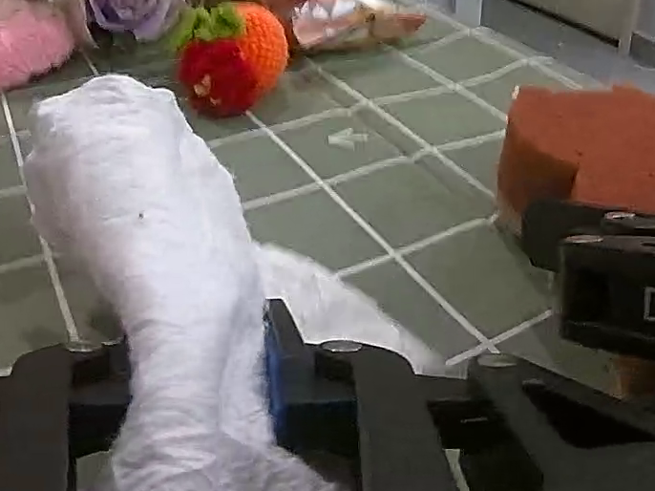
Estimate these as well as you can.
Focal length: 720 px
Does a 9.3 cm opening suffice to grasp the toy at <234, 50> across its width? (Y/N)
Y.
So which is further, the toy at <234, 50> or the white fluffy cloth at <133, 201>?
That's the toy.
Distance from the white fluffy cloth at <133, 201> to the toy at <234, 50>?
It comes to 17.5 cm.
